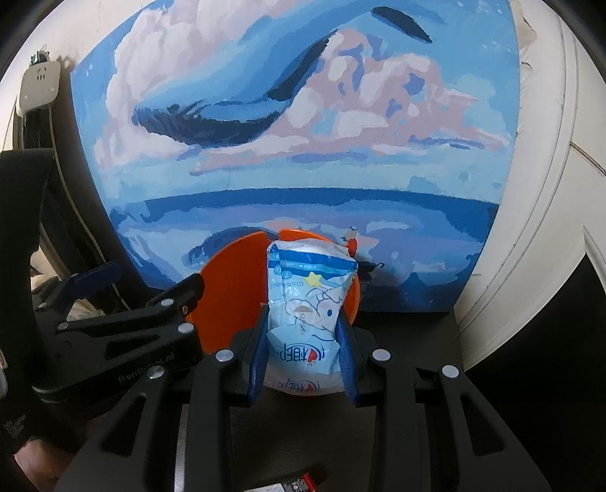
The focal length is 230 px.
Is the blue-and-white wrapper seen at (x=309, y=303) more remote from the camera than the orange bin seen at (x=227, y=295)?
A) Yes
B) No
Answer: B
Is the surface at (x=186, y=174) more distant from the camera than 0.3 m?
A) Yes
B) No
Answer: B
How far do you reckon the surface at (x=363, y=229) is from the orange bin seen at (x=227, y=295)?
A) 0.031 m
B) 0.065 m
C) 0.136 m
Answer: C
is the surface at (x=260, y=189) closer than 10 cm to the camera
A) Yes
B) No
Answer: B
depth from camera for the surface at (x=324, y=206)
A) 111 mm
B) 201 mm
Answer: B
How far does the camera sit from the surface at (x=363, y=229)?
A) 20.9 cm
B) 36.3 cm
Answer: A
